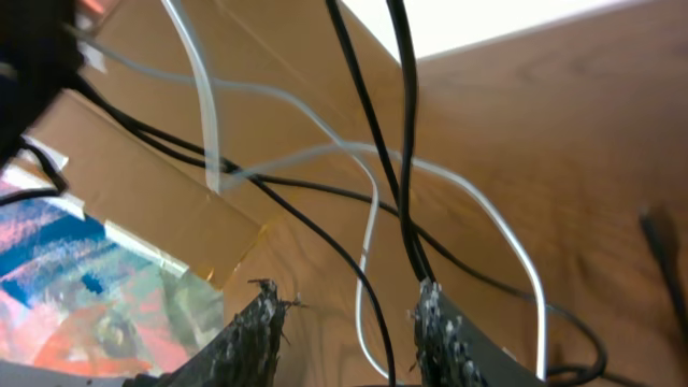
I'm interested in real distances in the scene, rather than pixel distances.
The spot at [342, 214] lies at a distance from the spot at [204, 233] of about 45.3 cm.
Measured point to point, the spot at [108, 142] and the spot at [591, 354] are 95.2 cm apart.
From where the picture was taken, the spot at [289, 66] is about 90.6 cm away.
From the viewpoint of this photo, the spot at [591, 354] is 23.8 cm away.
